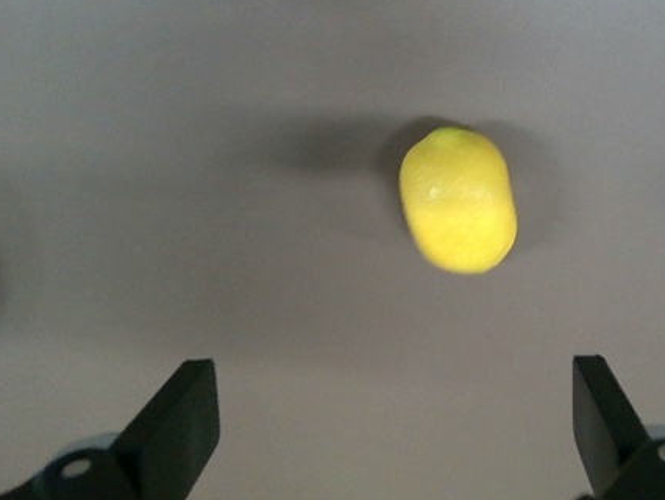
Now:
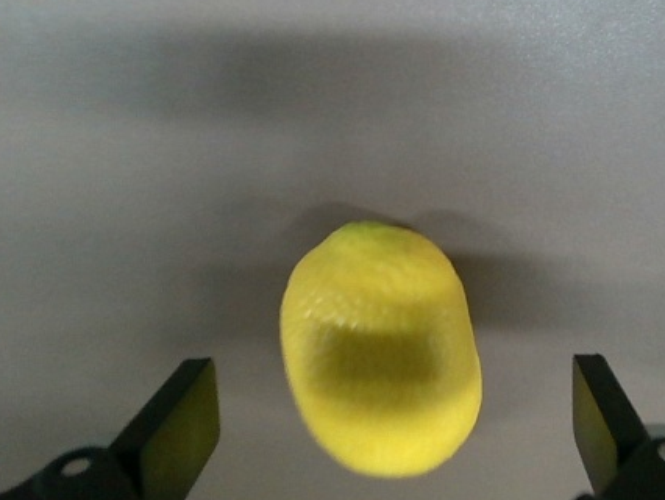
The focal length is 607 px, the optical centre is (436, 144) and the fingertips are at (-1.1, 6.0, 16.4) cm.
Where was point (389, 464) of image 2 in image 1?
[465, 263]
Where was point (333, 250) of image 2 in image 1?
[432, 143]
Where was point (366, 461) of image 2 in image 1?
[452, 260]
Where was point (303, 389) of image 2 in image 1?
[417, 220]
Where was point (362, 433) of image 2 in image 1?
[451, 245]
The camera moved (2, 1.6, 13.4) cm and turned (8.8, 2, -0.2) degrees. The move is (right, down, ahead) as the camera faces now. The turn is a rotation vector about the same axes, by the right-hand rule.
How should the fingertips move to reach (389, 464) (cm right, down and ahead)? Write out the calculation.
Match in image 1: (465, 263)
Lens distortion: small
Corrected for the turn = (465, 263) rotated by (-8.8, -2, 0.2) degrees = (444, 364)
Disparity in y = 364 - 464 = -100 px
Pixels from centre = 364 - 144 = 220 px
Depth = (focal length * move down - pixels from centre * move ahead) / disparity = (607 * 1.6 - 220 * 13.4) / (-100) = (971.2 - 2948) / (-100) = -1976.8 / (-100) = 19.8 cm
Right of the camera = (x - centre x) * depth / focal length = (389 - 436) * 19.8 / 607 = -1.5 cm
Down from the camera = (y - centre y) * depth / focal length = (464 - 144) * 19.8 / 607 = 10.4 cm
From the fingertips = (right, down, depth) - fingertips = (-1.5, 10.4, 19.8) - (-1.1, 6.0, 16.4) = (-0.4, 4.4, 3.4) cm
Between the fingers? no
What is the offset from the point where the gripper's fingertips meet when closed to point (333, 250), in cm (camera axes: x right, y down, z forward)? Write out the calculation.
Match in image 1: (432, 143)
Lens distortion: small
Corrected for the turn = (432, 143) rotated by (-8.8, -2, 0.2) degrees = (410, 237)
Disparity in x = 410 - 333 = 77 px
Pixels from centre = 410 - 436 = -26 px
Depth = (focal length * move right - pixels from centre * move ahead) / disparity = (607 * 2 - (-26) * 13.4) / 77 = (1214 - (-348.4)) / 77 = 1562.4 / 77 = 20.3 cm
Right of the camera = (x - centre x) * depth / focal length = (333 - 436) * 20.3 / 607 = -3.4 cm
Down from the camera = (y - centre y) * depth / focal length = (250 - 144) * 20.3 / 607 = 3.5 cm
From the fingertips = (right, down, depth) - fingertips = (-3.4, 3.5, 20.3) - (-1.1, 6.0, 16.4) = (-2.3, -2.5, 3.9) cm
Between the fingers? no
